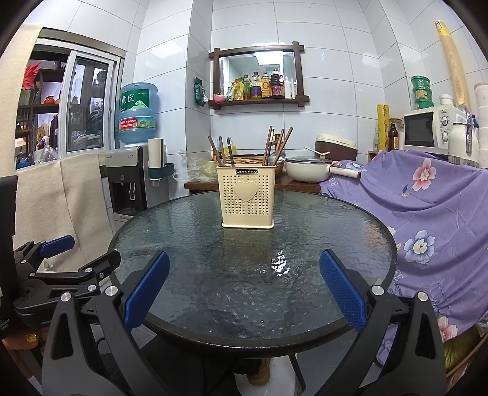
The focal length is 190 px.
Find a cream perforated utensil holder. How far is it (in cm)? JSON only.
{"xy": [246, 187], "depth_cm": 44.4}
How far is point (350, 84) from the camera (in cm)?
112.0
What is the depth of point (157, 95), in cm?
104.2
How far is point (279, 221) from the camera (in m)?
0.52
